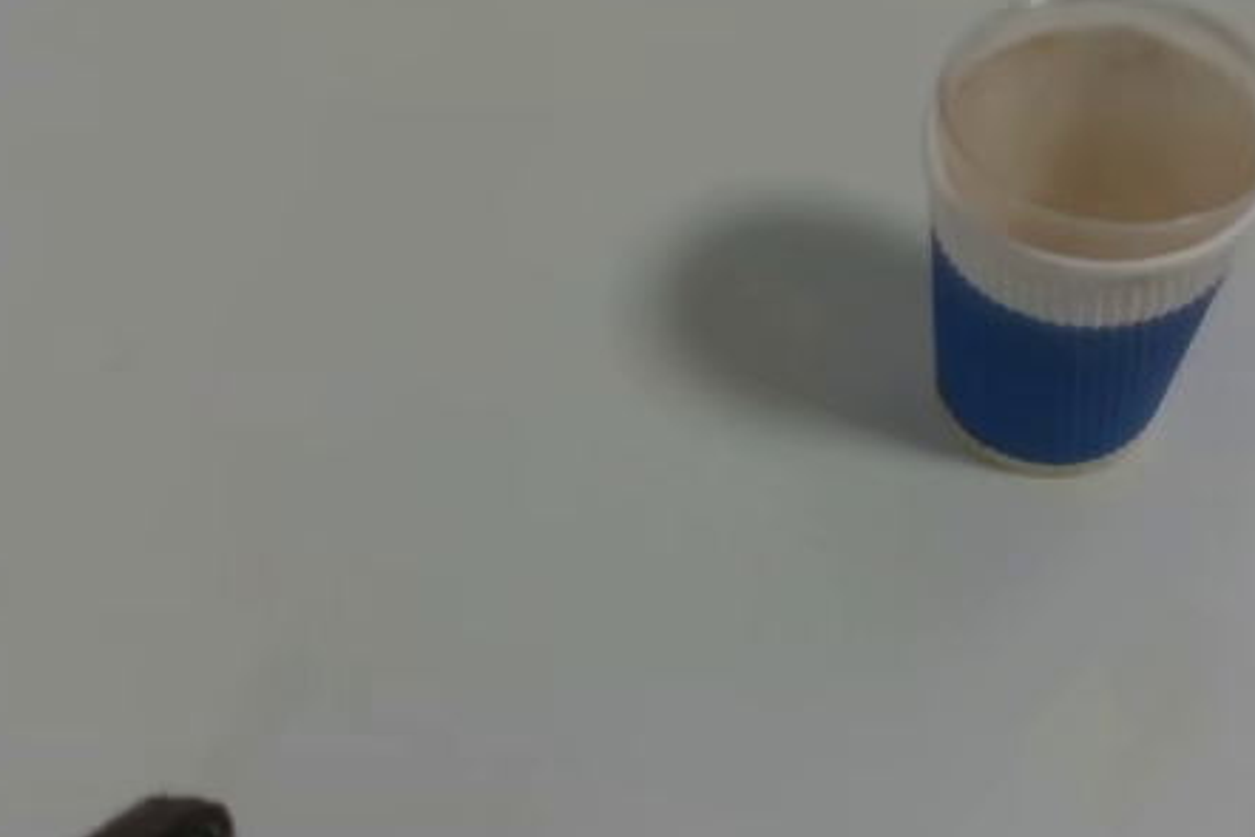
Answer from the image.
longest side of the blue cup: 6.9 centimeters
grip width for the blue cup: 4.4 centimeters
depth at the blue cup: 23.0 centimeters
